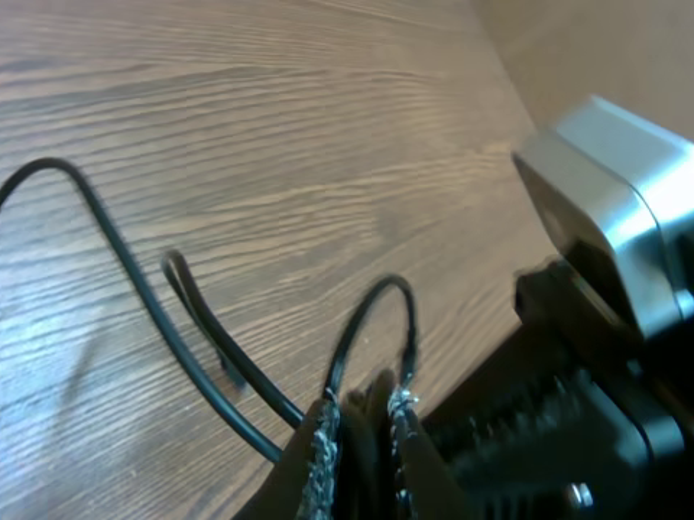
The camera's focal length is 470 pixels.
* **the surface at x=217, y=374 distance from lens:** 305 mm.
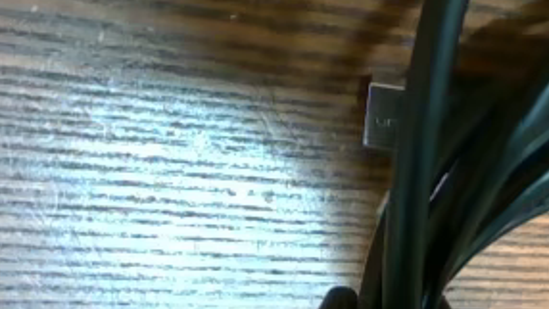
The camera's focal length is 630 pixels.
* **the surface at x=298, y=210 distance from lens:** 117 mm.
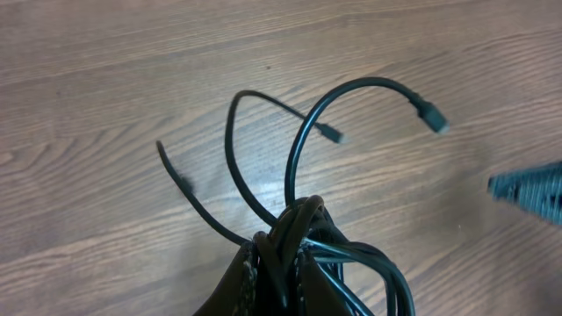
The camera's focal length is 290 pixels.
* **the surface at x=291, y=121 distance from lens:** 399 mm.
